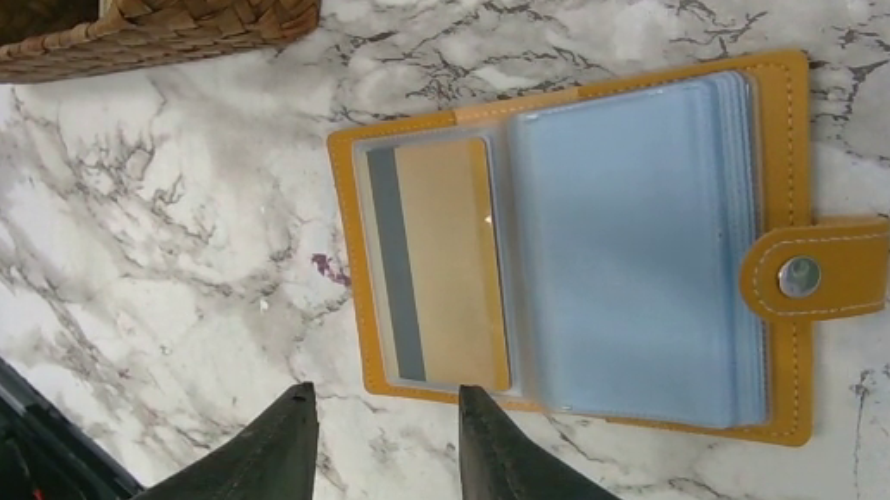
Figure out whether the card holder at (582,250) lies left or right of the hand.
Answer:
right
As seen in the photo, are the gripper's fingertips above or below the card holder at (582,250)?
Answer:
below
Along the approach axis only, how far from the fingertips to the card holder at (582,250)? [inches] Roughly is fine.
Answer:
2
